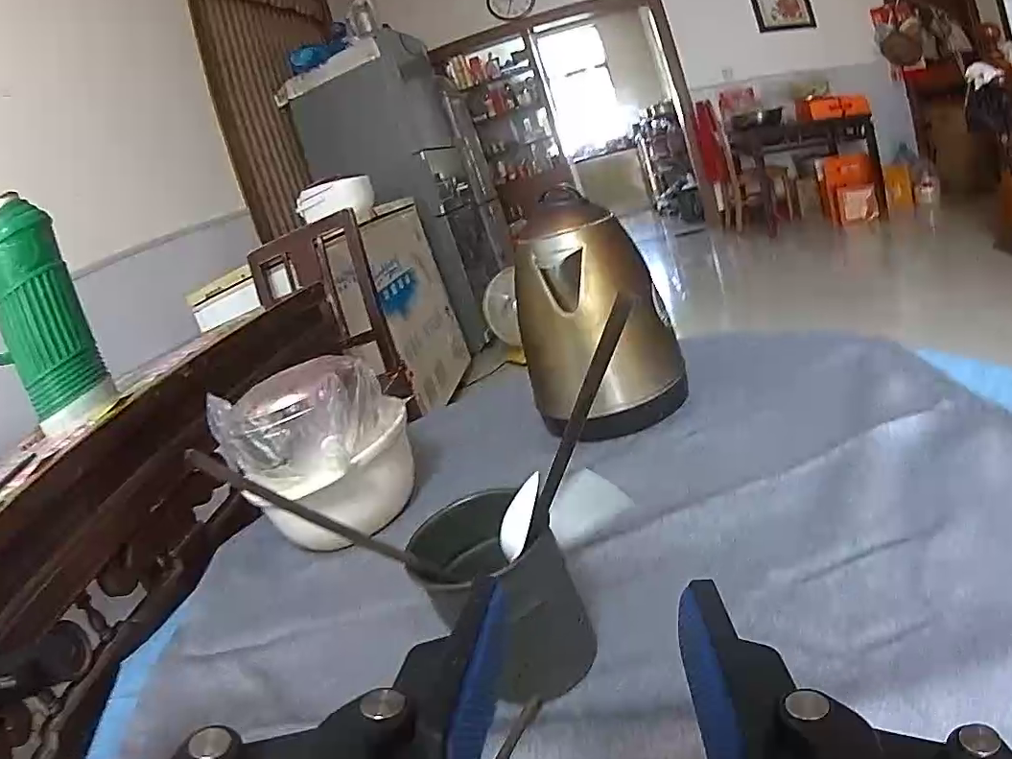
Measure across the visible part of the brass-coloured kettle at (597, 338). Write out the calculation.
True size ≈ 23.5 cm
Edge pixels: (558, 187), (623, 433)
Apparent size = √((623 - 558)² + (433 - 187)²) = 254 px
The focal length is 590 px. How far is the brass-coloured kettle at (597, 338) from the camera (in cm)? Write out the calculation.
Distance from the camera = focal length × true size / apparent size = 590 × 23.5 / 254 = 54.6 cm
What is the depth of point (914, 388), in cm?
44.7
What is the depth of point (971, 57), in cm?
326.9
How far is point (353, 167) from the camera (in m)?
2.573
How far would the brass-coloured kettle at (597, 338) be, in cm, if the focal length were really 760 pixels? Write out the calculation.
Distance from the camera = focal length × true size / apparent size = 760 × 23.5 / 254 = 70.3 cm
